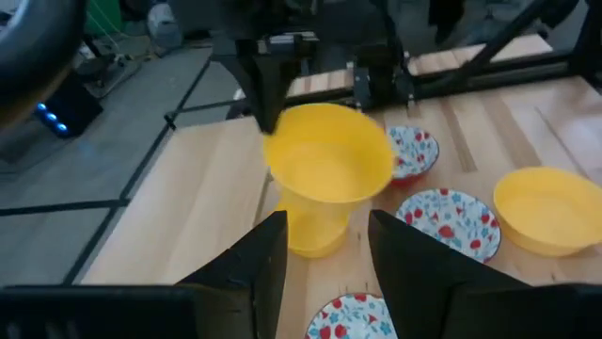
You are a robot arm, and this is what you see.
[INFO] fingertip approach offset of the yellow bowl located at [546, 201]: 27.8 centimeters
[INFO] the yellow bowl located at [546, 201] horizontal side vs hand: right
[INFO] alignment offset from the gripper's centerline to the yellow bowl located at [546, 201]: 32.2 centimeters to the right, then 12.2 centimeters down
